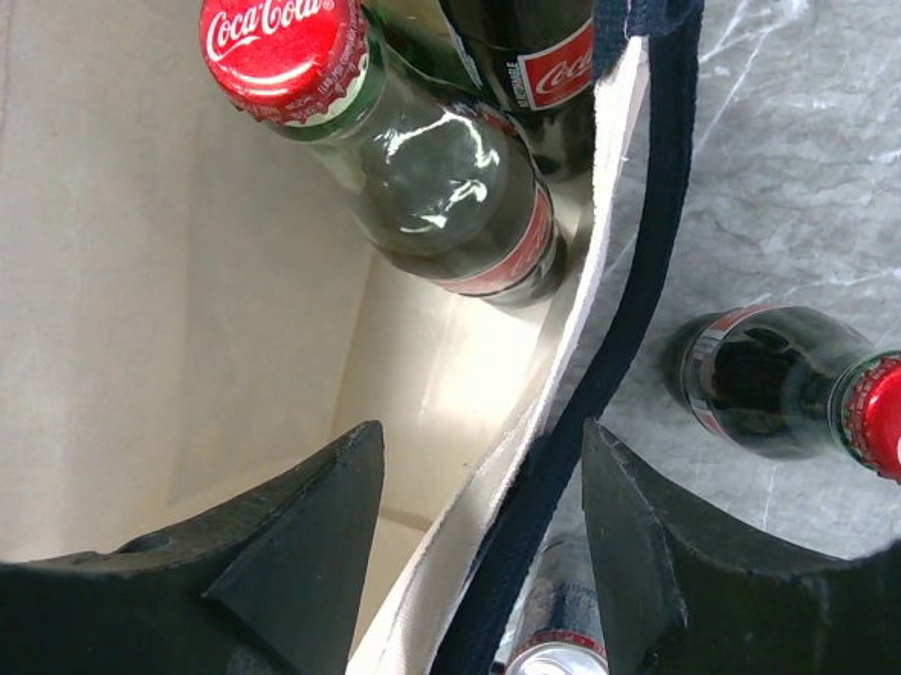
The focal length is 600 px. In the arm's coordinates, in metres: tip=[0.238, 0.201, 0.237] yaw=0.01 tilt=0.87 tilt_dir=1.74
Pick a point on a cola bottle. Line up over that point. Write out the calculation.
Cola bottle: at (435, 174)
Where the gripper would land: (564, 385)
Error right in the picture: about -0.014 m
Error up in the picture: about 0.068 m
Picture right, in the arm's axes = (cos(yaw), sin(yaw)) = (cos(0.01), sin(0.01)) = (1.000, 0.010)
Picture up, in the arm's axes = (-sin(yaw), cos(yaw)) = (-0.010, 1.000)
Move = error right * picture right + error up * picture up = -0.014 * (1.000, 0.010) + 0.068 * (-0.010, 1.000) = (-0.015, 0.068) m
Goal = tip + move = (0.238, 0.201) + (-0.015, 0.068) = (0.223, 0.269) m
Distance to move = sqrt((-0.015)^2 + 0.068^2) = 0.070 m
Lined up before the move (within 0.02 m)? 0.070 >= 0.02, so no
